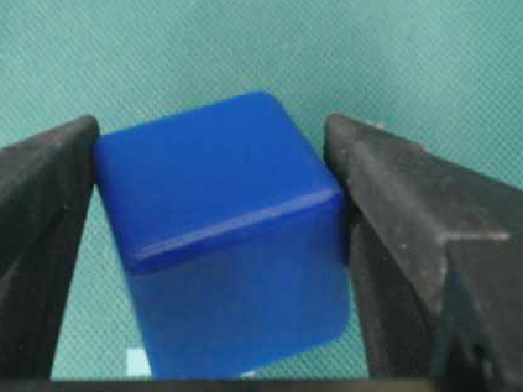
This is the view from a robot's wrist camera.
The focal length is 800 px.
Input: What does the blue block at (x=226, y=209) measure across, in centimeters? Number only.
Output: 3.3
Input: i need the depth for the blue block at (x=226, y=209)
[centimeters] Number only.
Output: 11.4
